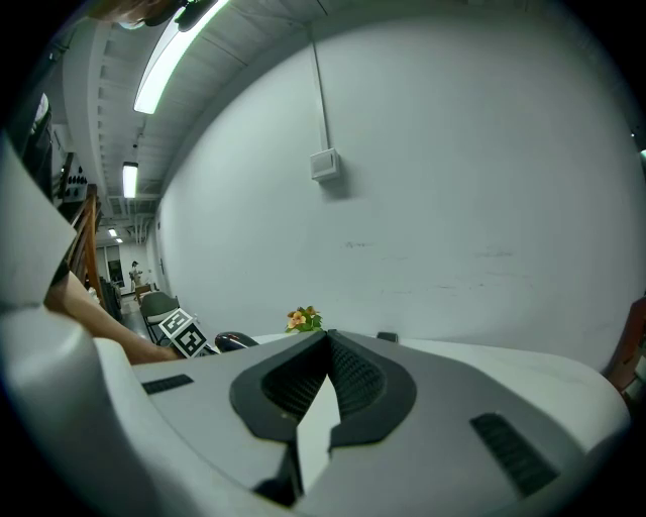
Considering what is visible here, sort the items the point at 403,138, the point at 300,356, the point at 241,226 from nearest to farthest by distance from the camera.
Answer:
the point at 300,356 < the point at 403,138 < the point at 241,226

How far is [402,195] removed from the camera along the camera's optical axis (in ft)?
1.280

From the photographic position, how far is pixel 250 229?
2.234ft

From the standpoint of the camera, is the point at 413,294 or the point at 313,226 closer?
the point at 413,294

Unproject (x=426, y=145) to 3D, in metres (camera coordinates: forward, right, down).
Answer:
(0.333, 0.291, -0.317)

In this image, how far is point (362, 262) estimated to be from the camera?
0.469 m

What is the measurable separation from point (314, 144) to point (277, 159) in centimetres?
18.1

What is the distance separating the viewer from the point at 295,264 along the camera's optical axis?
0.587 m

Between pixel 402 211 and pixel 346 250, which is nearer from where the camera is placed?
pixel 402 211

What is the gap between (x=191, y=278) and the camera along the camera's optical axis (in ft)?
3.966

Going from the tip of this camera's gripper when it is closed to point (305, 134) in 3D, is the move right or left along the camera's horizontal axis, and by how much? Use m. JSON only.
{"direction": "left", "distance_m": 0.068}

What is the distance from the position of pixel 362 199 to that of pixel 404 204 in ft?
0.402

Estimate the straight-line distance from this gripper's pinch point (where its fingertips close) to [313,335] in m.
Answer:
0.007

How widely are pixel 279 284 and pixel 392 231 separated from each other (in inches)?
19.36

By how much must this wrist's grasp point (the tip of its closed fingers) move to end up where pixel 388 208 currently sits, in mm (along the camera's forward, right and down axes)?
(307, 190, -192)

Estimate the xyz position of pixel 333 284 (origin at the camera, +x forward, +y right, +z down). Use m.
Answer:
(0.525, 0.030, 0.097)

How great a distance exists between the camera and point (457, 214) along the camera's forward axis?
1.084ft

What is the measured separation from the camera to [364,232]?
45.3 cm

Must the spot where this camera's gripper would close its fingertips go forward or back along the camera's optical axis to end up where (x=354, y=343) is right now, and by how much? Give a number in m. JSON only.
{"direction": "back", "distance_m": 0.020}

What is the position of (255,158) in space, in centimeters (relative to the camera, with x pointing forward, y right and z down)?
(61.6, -32.8, -46.7)

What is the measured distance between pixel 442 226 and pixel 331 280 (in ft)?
1.254

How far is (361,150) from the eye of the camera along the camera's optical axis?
0.417 meters

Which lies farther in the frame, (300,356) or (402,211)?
(402,211)

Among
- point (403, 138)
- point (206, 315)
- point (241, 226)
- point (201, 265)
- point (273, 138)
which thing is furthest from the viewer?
point (206, 315)

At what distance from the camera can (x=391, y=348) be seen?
0.078 meters

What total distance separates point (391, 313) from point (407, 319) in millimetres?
55

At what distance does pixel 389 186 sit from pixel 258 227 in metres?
0.552
